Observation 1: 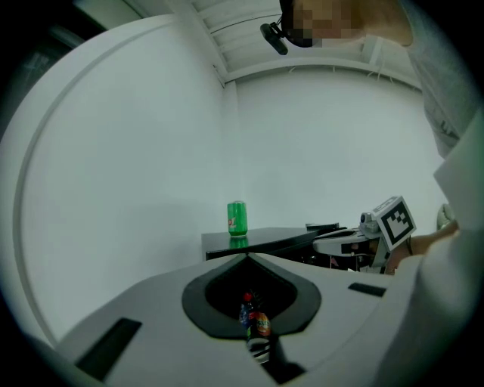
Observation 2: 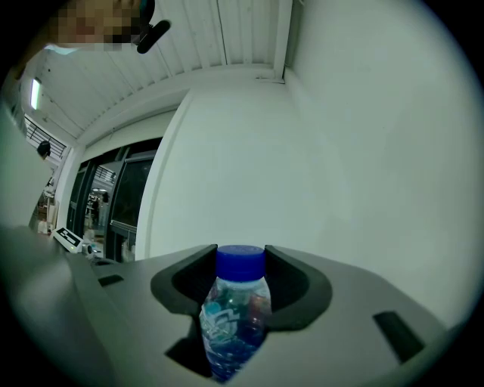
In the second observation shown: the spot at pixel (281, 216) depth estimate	52 cm
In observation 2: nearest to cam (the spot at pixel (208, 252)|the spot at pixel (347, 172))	the spot at pixel (208, 252)
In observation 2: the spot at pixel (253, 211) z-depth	54 cm
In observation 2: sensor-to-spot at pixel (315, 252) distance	45 cm
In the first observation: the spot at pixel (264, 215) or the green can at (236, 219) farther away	the spot at pixel (264, 215)
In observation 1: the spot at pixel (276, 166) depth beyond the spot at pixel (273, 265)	73 cm
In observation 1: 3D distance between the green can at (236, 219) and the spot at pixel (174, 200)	28 cm
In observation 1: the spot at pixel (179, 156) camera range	48 cm
